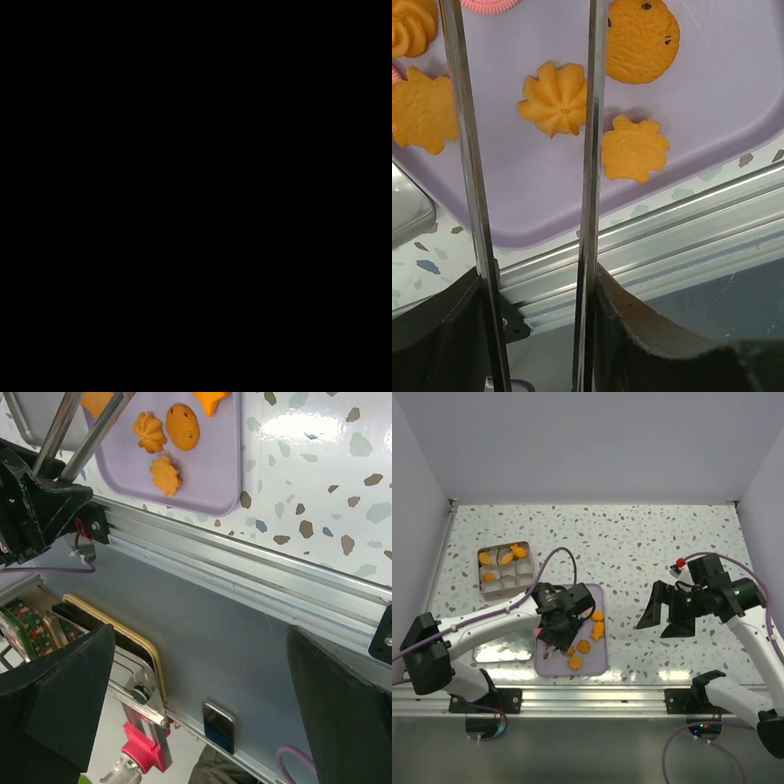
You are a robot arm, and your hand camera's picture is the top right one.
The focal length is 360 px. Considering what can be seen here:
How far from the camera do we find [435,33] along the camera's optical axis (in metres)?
0.166

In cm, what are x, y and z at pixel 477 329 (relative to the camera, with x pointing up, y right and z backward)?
(-4.0, -3.3, -10.2)

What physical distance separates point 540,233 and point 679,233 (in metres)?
0.103

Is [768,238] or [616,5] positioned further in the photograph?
[768,238]

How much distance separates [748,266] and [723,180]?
91 millimetres

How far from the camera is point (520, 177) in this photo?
227 millimetres

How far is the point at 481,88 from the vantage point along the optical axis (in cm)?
19.0

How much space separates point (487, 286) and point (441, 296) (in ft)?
0.070

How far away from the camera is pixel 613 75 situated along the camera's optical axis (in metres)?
0.186

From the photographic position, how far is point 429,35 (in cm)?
16.6

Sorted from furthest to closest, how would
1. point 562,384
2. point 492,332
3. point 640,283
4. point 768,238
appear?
1. point 562,384
2. point 640,283
3. point 768,238
4. point 492,332

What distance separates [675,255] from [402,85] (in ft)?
0.723

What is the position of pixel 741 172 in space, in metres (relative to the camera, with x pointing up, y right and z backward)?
(0.015, 0.100, -0.241)

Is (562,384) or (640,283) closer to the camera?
(640,283)

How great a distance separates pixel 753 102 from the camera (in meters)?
0.208

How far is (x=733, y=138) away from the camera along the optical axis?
22.1cm

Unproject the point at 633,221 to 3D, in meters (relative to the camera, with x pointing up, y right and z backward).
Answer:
(-0.019, 0.032, -0.261)

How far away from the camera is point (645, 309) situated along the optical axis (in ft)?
0.306

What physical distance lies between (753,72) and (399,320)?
201mm

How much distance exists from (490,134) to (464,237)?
94mm

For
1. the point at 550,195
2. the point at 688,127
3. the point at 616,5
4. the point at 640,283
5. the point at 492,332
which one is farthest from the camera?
the point at 640,283

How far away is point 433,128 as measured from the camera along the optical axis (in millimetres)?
184
